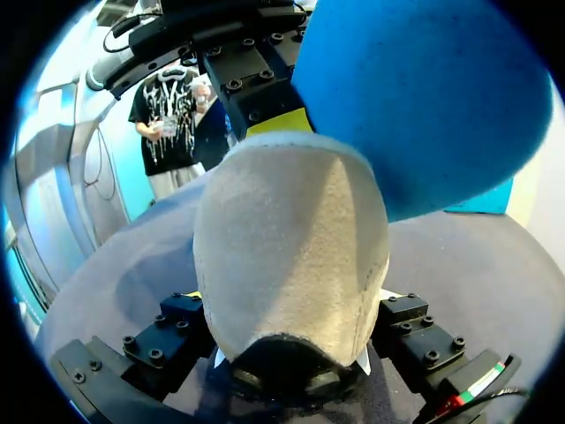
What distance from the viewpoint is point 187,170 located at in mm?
958

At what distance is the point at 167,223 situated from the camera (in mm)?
267

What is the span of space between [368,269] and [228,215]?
44 millimetres

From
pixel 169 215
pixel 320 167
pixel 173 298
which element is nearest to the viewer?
pixel 320 167

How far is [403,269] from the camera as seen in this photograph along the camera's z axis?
168 mm

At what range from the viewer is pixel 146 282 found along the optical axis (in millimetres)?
147

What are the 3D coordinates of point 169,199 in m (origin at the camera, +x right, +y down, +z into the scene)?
(-0.302, -0.044, 0.374)

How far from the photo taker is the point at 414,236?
0.723 feet

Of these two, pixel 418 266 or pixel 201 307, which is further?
pixel 418 266

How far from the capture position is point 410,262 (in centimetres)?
17.5

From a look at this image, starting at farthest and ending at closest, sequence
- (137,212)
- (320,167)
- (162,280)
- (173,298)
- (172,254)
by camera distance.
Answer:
(137,212) > (172,254) > (162,280) > (173,298) > (320,167)

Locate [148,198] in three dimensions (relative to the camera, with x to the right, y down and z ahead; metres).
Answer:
(-1.869, -0.243, 1.830)

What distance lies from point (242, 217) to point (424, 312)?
0.293ft

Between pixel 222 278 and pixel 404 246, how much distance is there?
222 mm

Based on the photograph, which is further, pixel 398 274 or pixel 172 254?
pixel 172 254

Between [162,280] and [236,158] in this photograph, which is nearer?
[236,158]

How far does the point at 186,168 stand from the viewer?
94.5 centimetres

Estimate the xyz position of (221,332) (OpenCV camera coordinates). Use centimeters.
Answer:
(-2.5, 3.9, 5.1)

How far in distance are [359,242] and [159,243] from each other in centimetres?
27.0

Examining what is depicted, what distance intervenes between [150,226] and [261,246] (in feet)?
1.070

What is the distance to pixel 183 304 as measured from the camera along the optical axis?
6.4cm

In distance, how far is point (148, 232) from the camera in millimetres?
238

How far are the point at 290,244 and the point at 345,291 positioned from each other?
0.022 m
